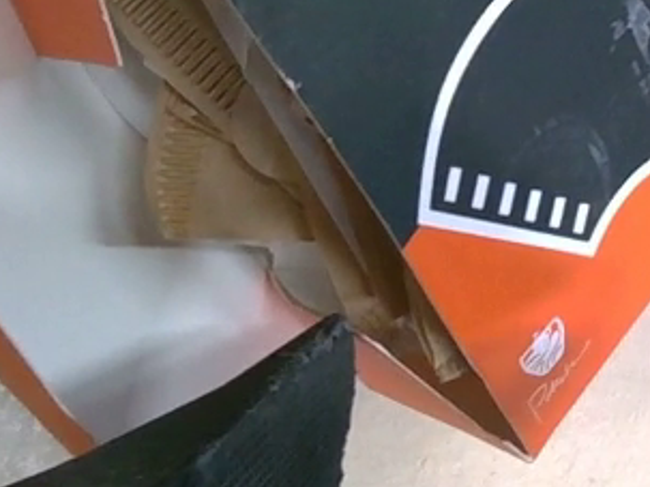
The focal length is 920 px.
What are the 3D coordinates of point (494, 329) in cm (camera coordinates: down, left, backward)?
(1.3, -2.6, -14.0)

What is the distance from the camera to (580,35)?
0.14m

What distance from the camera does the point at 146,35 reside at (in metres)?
0.12

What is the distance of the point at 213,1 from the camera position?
113mm

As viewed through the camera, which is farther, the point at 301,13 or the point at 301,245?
the point at 301,245

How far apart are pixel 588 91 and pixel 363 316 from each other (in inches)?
1.93

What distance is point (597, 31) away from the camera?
13.8 centimetres

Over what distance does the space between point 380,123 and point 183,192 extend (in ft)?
0.10

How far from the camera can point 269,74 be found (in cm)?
11.7

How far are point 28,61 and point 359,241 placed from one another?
0.159ft

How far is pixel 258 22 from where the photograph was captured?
10.7cm

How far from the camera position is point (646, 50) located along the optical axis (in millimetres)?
146

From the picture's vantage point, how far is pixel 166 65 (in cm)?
12.3

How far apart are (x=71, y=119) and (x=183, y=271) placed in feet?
0.10

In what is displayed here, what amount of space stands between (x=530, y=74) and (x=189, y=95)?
0.05 metres

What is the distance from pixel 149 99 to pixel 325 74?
0.103 feet

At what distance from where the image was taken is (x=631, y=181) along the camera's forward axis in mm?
151

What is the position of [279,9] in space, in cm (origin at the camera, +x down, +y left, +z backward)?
(-2.7, 0.5, -10.8)

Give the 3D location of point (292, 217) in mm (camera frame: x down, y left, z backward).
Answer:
(-4, 4, -134)
